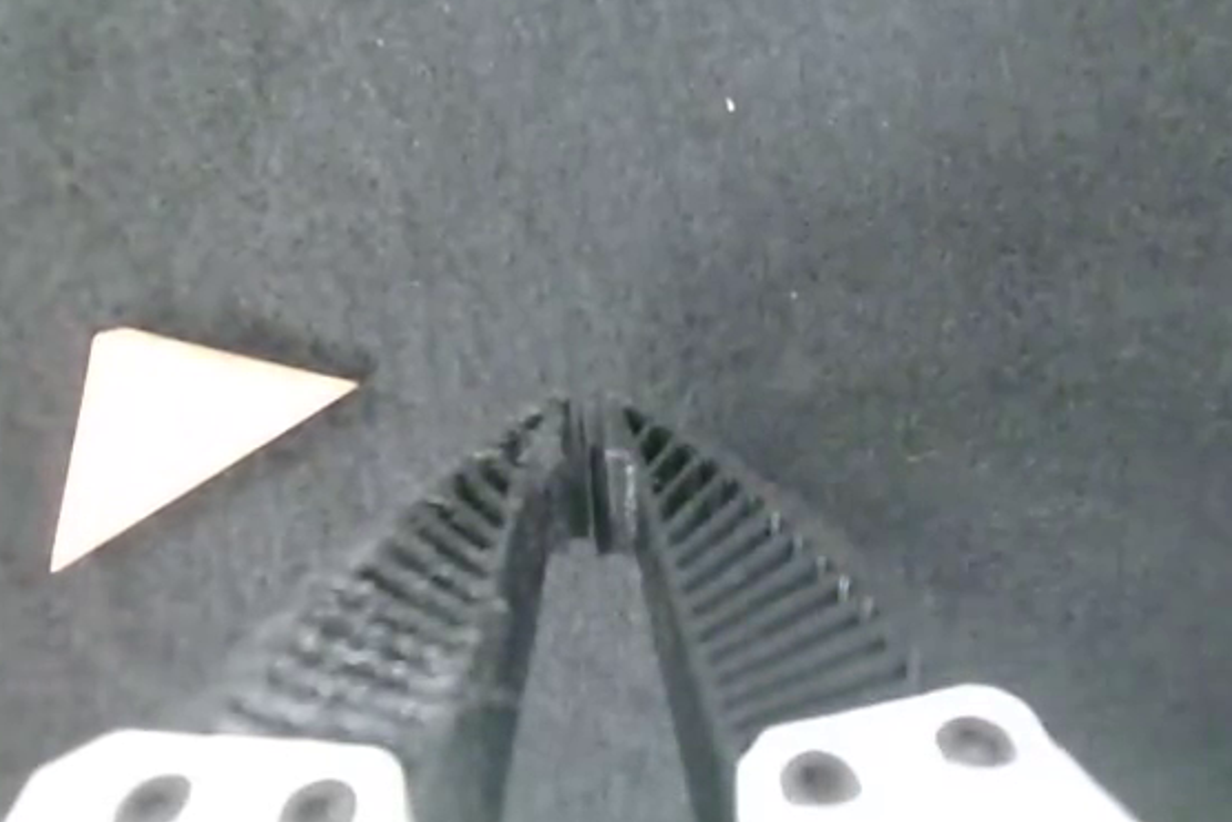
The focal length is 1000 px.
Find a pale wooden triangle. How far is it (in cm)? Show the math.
Position in the image: (178, 422)
Opposite edges: (114, 329), (206, 480)
Span in the image = sqrt((206 - 114)^2 + (480 - 329)^2) = 177 px
True span ≈ 2.4 cm
Depth = focal length * true span / span in the image = 1000 * 2.4 / 177 = 13.6 cm
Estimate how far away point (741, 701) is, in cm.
8.3
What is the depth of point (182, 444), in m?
0.139
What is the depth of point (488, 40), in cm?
14.4
